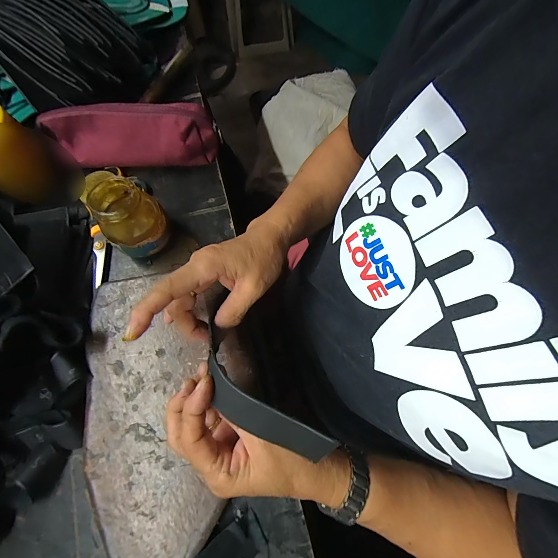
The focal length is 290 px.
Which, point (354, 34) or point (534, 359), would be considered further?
point (354, 34)

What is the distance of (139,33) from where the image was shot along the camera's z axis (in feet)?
1.643

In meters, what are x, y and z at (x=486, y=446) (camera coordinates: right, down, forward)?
(0.114, 0.092, 0.159)

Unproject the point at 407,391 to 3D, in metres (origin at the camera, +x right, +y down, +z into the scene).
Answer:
(0.086, 0.075, 0.193)

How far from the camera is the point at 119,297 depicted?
33.1 centimetres

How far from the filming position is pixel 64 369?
0.287 m

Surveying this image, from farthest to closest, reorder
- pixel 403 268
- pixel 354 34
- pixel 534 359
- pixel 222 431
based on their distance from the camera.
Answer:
pixel 354 34 > pixel 222 431 > pixel 403 268 > pixel 534 359

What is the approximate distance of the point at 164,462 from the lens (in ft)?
0.890

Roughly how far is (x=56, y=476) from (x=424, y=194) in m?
0.411

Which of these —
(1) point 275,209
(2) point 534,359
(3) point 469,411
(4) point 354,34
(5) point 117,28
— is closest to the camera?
(2) point 534,359

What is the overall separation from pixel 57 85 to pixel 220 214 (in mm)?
273

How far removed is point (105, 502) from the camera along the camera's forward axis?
0.261 meters

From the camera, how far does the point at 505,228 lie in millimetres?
149

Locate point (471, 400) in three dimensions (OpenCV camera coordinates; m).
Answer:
(0.107, 0.068, 0.161)

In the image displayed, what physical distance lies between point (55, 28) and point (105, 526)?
565mm

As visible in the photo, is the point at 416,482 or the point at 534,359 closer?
the point at 534,359

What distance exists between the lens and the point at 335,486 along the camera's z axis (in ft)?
0.724

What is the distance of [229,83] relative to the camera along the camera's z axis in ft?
4.817

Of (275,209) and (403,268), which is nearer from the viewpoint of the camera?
(403,268)

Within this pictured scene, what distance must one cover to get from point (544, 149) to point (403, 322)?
11.9cm

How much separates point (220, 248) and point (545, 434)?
9.05 inches

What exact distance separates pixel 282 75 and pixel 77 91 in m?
1.420

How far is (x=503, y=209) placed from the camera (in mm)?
149
